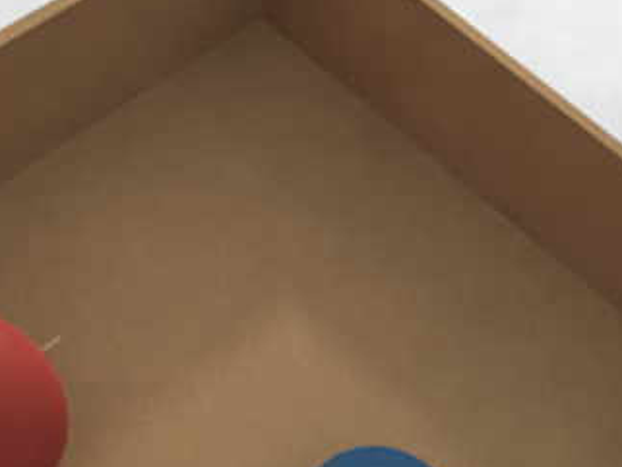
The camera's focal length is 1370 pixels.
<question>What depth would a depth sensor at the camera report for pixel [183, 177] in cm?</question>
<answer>55.6</answer>
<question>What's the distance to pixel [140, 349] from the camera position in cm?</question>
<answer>50.7</answer>
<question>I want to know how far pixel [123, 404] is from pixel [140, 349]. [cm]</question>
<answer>2.3</answer>
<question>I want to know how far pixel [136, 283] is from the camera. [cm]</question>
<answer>52.4</answer>
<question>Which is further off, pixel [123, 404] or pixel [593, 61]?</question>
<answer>pixel [593, 61]</answer>
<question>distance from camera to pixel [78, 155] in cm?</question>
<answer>55.5</answer>
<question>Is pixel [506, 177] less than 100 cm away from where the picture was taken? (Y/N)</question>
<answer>Y.</answer>
